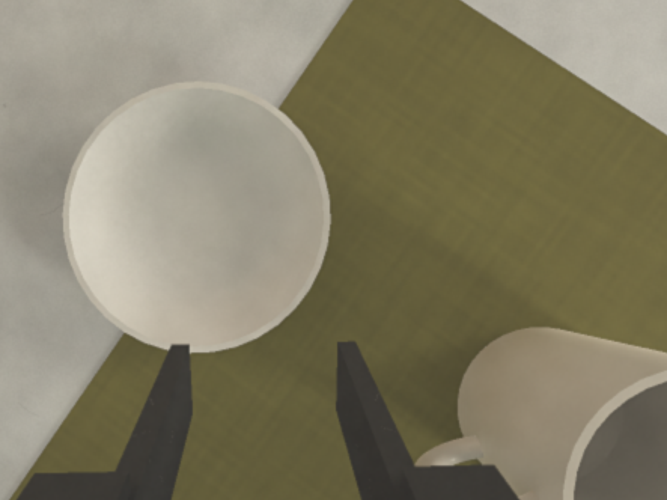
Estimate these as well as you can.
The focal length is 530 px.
The lateral and vertical move bringing the gripper in line with the point at (x=622, y=169) is 175 millimetres right and 53 millimetres up.
For alignment with the mug, the direction of travel is right.
Projected onto the approach axis, the distance from the fingertips to the mug comes to 62 millimetres.
